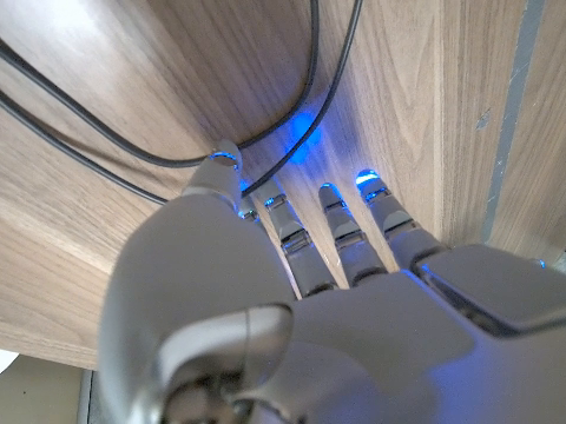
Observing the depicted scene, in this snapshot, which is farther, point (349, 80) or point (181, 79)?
point (349, 80)

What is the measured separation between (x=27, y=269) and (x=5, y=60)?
0.119 metres

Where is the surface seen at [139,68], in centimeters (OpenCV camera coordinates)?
(-7.2, -6.6, 12.8)

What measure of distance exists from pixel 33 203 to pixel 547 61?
1.334 feet

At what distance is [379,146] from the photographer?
229mm

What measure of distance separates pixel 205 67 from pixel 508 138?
12.59 inches

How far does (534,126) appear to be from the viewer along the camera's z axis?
309 millimetres

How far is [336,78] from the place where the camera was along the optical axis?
176mm

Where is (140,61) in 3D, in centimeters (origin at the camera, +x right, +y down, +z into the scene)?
(-7.1, -6.8, 12.7)

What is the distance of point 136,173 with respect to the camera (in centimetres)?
15.4

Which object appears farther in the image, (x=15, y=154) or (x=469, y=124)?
(x=469, y=124)

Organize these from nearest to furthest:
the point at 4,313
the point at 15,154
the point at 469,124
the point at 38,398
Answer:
the point at 15,154
the point at 4,313
the point at 469,124
the point at 38,398

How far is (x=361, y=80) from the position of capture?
0.187 m

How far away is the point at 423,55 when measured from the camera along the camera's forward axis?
0.198 metres

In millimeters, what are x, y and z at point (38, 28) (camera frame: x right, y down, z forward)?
(-104, -72, 105)

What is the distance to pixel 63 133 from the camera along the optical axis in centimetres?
12.8

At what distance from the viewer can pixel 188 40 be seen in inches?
5.18

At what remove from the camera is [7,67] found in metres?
0.106

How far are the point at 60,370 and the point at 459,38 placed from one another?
1.420 metres

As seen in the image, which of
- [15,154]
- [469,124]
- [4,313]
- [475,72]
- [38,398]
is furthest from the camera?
[38,398]

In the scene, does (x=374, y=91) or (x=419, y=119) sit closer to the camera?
(x=374, y=91)

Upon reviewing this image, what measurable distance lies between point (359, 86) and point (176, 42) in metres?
0.120

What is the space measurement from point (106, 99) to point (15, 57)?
0.035 metres
